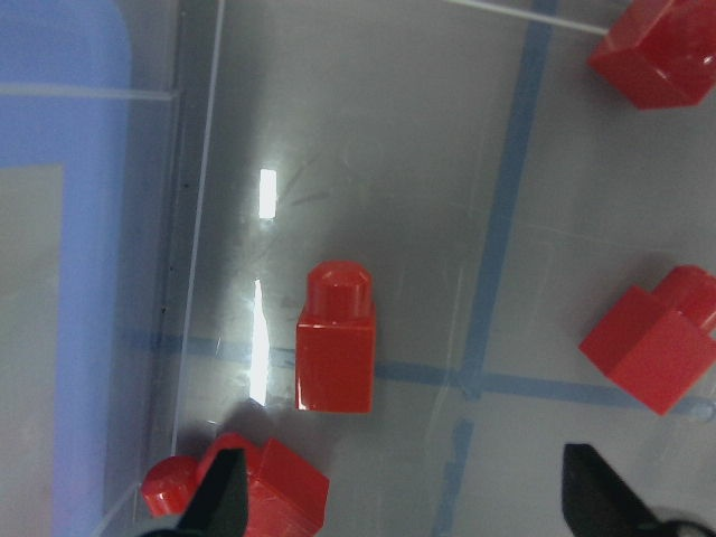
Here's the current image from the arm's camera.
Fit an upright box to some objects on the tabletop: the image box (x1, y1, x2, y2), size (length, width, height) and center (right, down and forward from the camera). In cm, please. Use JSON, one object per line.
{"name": "red block", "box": [295, 261, 376, 413], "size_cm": [5.6, 3.0, 3.9], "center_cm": [-0.8, 2.5, 21.9]}

